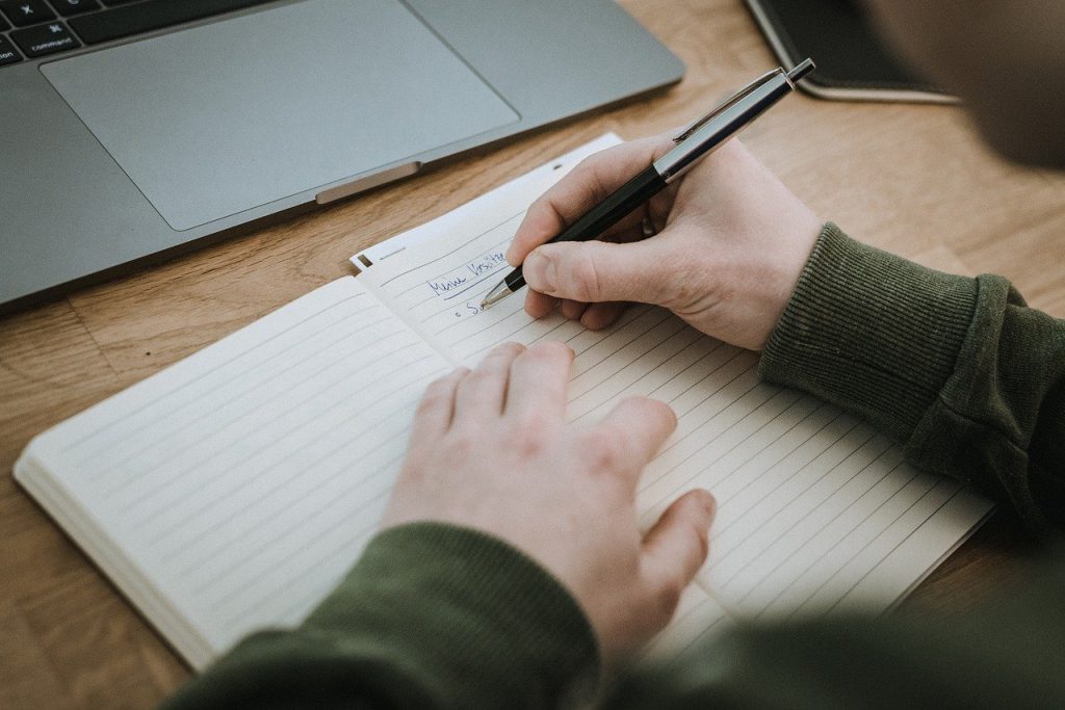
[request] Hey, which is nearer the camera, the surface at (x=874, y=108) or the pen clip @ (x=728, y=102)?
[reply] It looks like the pen clip @ (x=728, y=102) is nearer.
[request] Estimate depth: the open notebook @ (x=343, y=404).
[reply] The open notebook @ (x=343, y=404) sits about 0.411 meters away.
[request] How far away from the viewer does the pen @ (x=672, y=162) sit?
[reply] The pen @ (x=672, y=162) sits about 0.437 meters away.
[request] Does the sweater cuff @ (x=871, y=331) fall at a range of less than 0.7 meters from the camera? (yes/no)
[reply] yes
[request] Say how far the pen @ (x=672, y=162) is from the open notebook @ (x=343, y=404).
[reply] About 0.137 meters.
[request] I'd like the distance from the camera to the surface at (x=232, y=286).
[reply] About 0.448 meters.
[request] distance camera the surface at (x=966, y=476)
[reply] Maybe 0.419 meters.
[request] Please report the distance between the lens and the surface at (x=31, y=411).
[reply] 0.407 meters.
